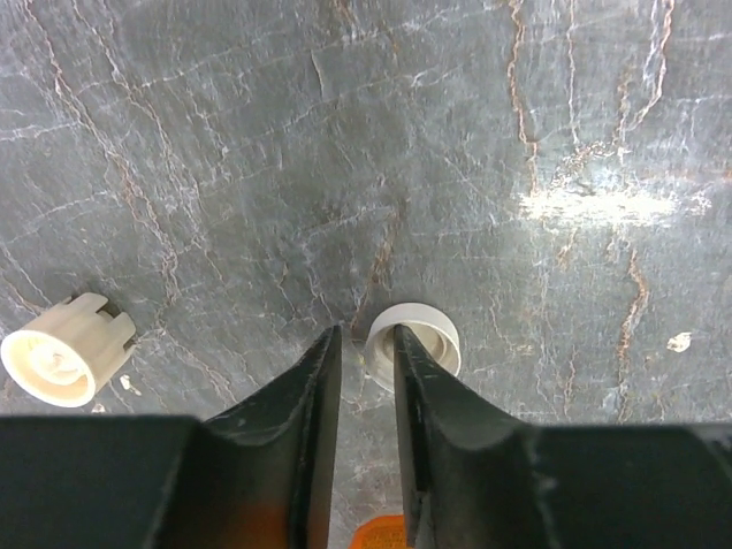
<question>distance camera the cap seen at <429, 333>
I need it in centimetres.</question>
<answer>Close to 14.6 centimetres.</answer>
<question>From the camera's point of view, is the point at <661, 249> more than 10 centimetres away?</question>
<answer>Yep.</answer>
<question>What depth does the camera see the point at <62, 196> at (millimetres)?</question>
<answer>The depth is 146 millimetres.</answer>
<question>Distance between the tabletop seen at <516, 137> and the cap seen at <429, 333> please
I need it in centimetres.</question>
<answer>I get 6.5 centimetres.</answer>
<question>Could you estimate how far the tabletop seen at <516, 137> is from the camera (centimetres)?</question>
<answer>Roughly 11.6 centimetres.</answer>
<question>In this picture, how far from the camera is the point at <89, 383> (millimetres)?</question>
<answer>Maybe 149 millimetres.</answer>
